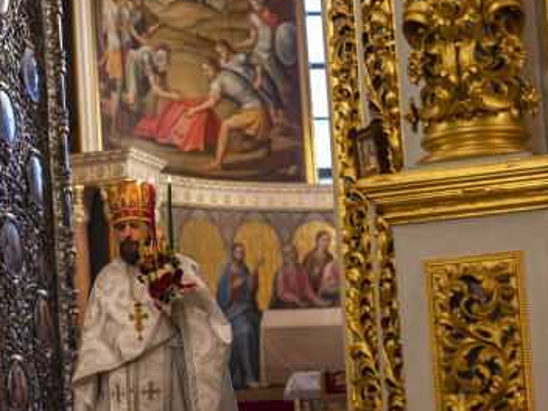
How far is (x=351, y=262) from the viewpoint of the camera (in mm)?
7278

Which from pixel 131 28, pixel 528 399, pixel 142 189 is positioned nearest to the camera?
pixel 528 399

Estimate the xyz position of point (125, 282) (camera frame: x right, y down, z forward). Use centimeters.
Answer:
(-81, 42, 845)

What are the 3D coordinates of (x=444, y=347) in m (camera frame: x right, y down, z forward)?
(0.62, 0.52, 5.67)

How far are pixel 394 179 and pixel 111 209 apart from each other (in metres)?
3.31

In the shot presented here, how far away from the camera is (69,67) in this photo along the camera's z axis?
17.7 meters

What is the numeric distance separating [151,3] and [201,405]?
12034mm

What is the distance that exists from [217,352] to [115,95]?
10.9 meters

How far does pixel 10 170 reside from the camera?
9.10 meters

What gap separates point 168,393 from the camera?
8.32 metres

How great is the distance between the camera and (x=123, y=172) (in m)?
17.1

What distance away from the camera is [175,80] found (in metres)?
20.0

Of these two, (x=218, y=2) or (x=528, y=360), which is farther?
(x=218, y=2)

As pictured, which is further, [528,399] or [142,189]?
[142,189]

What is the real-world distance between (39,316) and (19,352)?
0.47m

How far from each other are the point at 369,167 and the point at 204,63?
13.5 meters

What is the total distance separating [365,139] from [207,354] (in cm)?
188

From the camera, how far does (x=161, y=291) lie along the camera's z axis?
8.26 meters

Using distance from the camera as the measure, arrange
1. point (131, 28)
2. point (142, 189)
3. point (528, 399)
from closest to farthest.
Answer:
point (528, 399) < point (142, 189) < point (131, 28)

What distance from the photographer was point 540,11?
22.0 feet

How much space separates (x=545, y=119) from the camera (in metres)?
6.60

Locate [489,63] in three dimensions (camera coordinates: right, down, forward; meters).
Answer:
(0.80, -0.53, 5.91)
